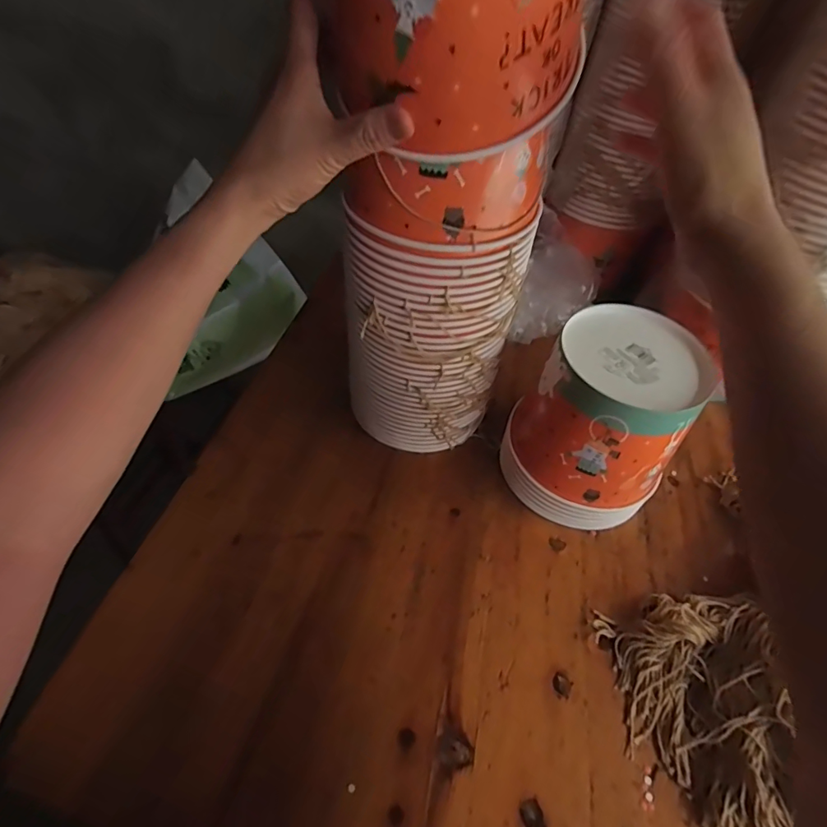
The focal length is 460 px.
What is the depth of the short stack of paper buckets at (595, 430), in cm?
45.5
